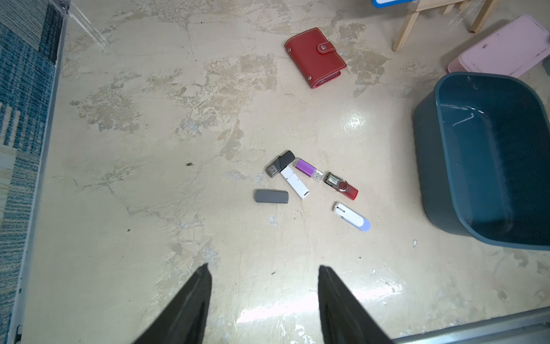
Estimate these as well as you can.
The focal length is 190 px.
distance camera the point at (361, 129)
1) 16 centimetres
2) 75 centimetres
3) 35 centimetres
=> 3
I want the one farther from the camera, the point at (405, 323) or the point at (131, 39).
1) the point at (405, 323)
2) the point at (131, 39)
=> 2
distance camera the point at (192, 53)
1) 78 centimetres
2) 39 centimetres
=> 2
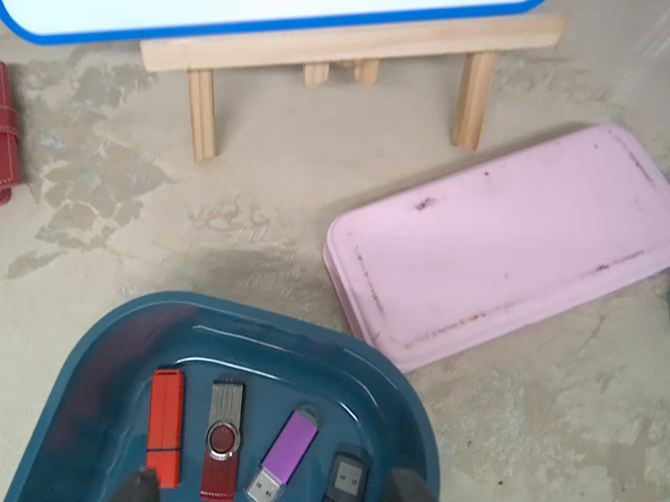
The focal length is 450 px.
distance camera the point at (399, 179)
1) 31 centimetres
2) 3 centimetres
3) 7 centimetres
4) 15 centimetres
=> 1
distance camera the point at (254, 289)
1) 19 centimetres
2) 40 centimetres
3) 28 centimetres
=> 3
